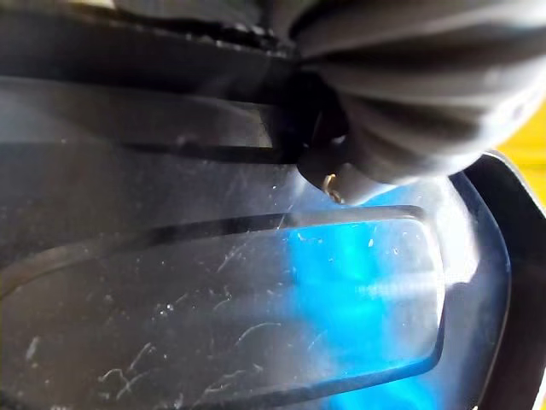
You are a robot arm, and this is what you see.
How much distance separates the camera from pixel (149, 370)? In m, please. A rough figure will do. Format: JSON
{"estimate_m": 0.08}
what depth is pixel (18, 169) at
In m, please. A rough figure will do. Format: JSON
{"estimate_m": 0.08}
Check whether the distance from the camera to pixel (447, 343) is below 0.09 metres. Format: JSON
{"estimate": false}
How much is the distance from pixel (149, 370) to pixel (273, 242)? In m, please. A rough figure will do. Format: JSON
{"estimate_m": 0.06}
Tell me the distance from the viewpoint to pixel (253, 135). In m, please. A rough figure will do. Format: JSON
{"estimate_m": 0.10}
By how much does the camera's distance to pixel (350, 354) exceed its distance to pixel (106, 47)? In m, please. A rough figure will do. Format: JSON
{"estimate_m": 0.03}
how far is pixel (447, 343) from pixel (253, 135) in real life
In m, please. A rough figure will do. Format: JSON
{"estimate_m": 0.14}
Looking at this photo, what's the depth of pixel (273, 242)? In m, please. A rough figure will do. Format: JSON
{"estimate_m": 0.10}
